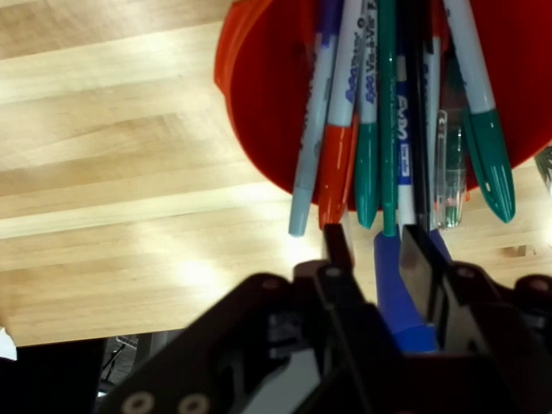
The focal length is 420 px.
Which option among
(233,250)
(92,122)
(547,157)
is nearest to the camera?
(547,157)

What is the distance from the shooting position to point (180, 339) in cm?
9.7

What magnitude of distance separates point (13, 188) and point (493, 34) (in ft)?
1.059

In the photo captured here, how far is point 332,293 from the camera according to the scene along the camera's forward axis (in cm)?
11.3

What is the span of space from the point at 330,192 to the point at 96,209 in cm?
22.7

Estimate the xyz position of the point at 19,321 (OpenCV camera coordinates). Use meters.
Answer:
(-0.305, 0.137, 0.522)

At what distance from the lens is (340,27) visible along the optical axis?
167mm

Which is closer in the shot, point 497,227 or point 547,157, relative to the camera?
point 547,157

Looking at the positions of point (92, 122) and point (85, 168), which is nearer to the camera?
point (92, 122)

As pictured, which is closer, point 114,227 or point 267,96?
point 267,96

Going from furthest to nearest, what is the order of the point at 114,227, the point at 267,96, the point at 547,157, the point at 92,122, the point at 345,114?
1. the point at 114,227
2. the point at 92,122
3. the point at 547,157
4. the point at 267,96
5. the point at 345,114

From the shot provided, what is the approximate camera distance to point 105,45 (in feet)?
0.730

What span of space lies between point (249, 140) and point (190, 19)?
0.080 m

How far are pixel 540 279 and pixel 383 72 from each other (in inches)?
3.92

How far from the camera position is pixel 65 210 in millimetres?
339

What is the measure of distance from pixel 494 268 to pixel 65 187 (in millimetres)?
418

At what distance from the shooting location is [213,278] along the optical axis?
0.446 meters

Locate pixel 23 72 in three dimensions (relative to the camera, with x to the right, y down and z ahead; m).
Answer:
(-0.135, -0.072, 0.235)

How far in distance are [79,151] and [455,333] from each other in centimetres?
25.7

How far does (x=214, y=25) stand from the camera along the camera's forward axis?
0.700 ft

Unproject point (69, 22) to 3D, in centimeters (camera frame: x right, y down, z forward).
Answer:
(-10.0, -9.0, 21.2)

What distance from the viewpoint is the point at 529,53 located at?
0.175 m

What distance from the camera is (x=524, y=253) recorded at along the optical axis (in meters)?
0.421
